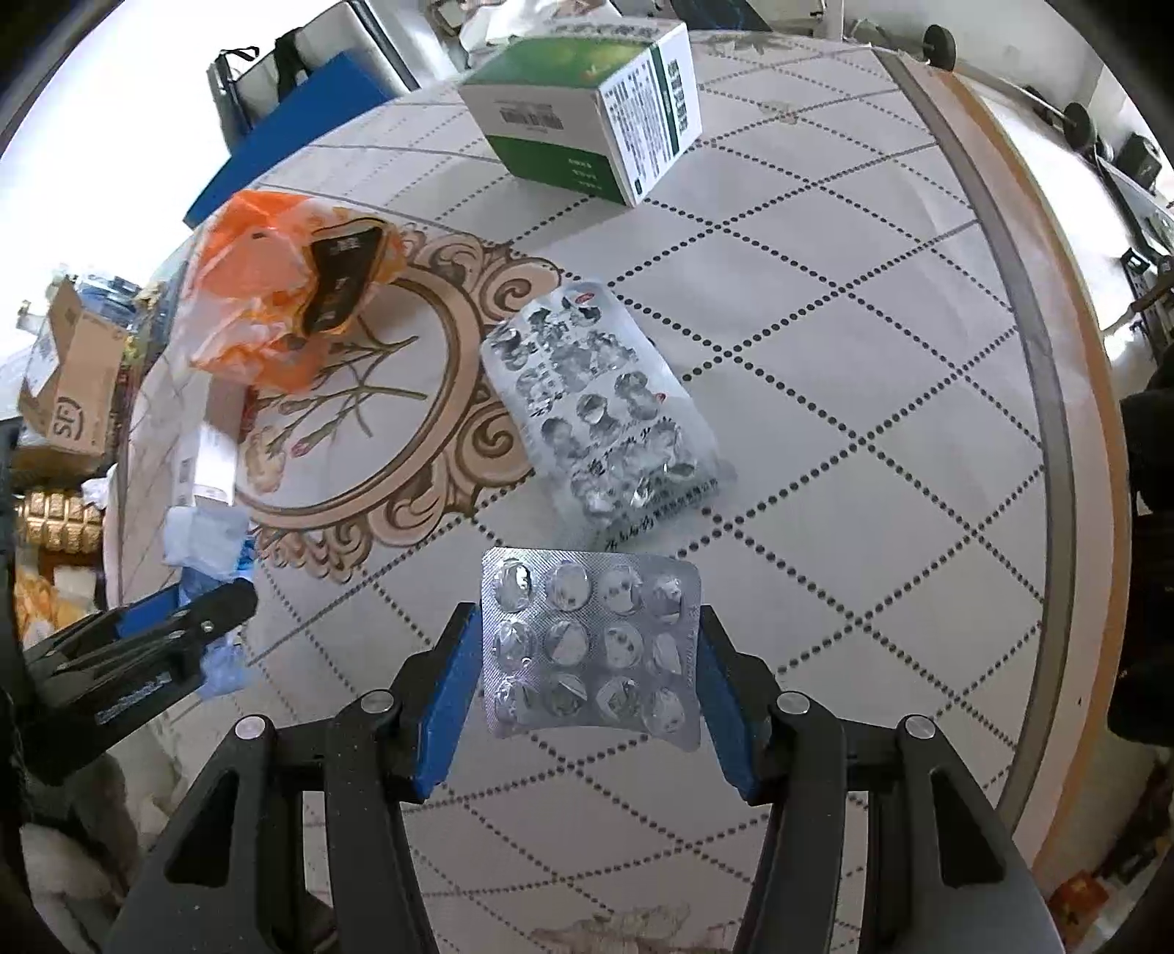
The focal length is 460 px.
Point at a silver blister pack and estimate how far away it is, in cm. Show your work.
Position in the image: (621, 445)
Endpoints: (525, 446), (672, 374)
Size in the image = sqrt((672 - 525)**2 + (446 - 374)**2) = 164 px
Real size ~ 6.5 cm
Depth = focal length * real size / size in the image = 460 * 6.5 / 164 = 18.2 cm
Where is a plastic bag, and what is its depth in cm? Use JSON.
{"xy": [283, 269], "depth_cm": 16.3}
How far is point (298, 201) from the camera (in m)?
0.152
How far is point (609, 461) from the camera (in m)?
0.172
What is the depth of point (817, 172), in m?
0.161
